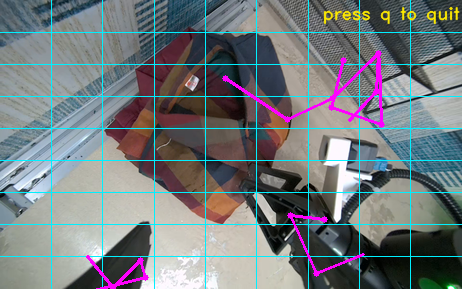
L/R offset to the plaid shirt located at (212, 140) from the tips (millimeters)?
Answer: left by 10
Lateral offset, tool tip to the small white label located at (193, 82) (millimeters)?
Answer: left by 39
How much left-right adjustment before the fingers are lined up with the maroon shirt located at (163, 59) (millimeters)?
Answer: left by 98
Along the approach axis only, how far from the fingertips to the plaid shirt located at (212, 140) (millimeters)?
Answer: 131
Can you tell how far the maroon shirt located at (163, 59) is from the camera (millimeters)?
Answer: 280
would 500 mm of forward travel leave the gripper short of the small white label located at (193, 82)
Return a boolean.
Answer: false
